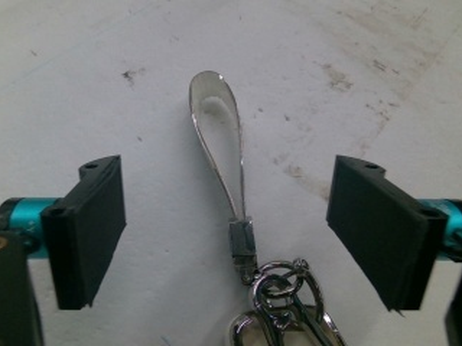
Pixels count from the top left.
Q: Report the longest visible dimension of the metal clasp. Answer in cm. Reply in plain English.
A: At its longest, the metal clasp measures roughly 2.3 centimetres.
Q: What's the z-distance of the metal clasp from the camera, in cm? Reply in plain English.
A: From where the picture was taken, the metal clasp is about 11.2 centimetres away.
